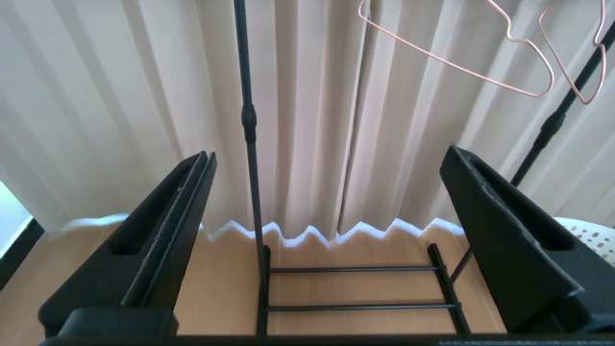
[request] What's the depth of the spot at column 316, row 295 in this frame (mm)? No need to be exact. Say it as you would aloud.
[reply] one thousand three hundred twenty-six millimetres
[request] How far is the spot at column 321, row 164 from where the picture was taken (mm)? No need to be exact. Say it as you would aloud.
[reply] one thousand two hundred seventy-two millimetres
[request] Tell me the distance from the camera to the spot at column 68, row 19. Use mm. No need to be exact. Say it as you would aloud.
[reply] eight hundred eighty-nine millimetres
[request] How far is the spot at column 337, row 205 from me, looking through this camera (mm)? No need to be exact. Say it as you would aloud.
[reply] one thousand three hundred fifty-one millimetres
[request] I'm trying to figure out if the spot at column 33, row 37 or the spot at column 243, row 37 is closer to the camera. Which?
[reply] the spot at column 243, row 37
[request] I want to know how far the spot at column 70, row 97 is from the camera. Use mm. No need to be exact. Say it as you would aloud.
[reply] one thousand sixty-seven millimetres
